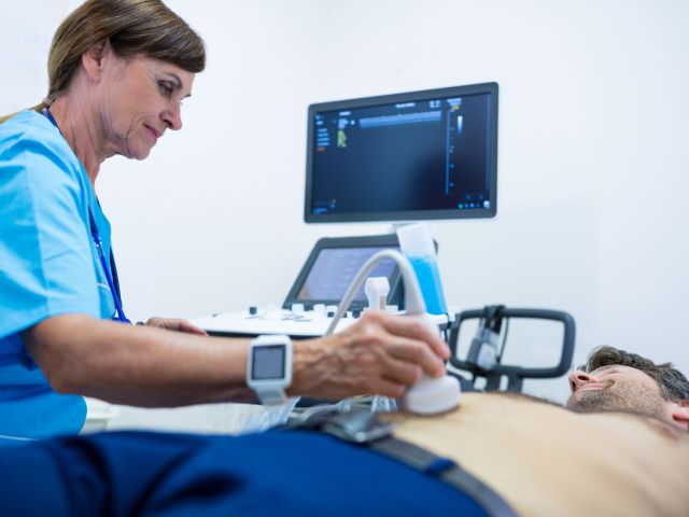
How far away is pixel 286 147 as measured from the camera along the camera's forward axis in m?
2.48

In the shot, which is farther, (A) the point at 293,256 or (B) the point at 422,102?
(A) the point at 293,256

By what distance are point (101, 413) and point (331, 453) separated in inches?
70.4

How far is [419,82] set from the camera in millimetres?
2354

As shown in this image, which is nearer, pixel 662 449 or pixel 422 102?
pixel 662 449

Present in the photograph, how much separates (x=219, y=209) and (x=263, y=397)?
160cm

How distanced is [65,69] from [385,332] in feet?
2.69

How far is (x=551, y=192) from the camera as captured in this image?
2051 mm

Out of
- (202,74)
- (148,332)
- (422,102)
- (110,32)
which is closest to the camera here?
(148,332)

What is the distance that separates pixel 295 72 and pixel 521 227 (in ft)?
3.79

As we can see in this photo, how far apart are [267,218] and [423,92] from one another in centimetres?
89

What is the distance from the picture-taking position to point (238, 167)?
2318mm

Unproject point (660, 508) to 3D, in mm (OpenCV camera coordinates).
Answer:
(364, 289, 674)

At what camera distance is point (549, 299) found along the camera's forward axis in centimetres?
203

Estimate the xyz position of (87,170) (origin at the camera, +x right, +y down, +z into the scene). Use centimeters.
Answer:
(-52, -18, 119)

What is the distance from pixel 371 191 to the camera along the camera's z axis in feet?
6.18

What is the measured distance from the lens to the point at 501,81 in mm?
2154

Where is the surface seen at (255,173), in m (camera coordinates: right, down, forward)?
(-0.36, -0.34, 2.37)

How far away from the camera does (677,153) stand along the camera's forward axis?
1.88m

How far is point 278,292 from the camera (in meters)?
2.42

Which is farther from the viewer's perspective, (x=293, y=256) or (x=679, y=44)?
(x=293, y=256)

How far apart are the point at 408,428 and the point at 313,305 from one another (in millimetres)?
1058

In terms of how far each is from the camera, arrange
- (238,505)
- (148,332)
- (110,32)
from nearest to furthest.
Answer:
(238,505) < (148,332) < (110,32)
